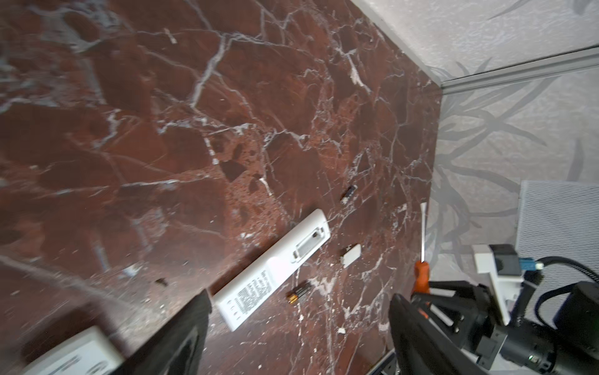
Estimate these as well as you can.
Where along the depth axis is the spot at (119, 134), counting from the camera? I'd estimate 0.177 m.
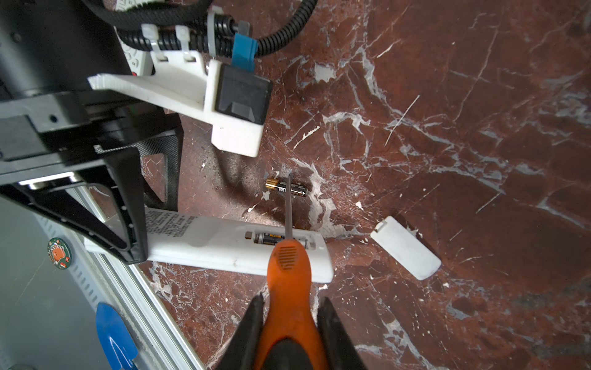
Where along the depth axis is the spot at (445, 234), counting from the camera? I'd estimate 0.180 m.
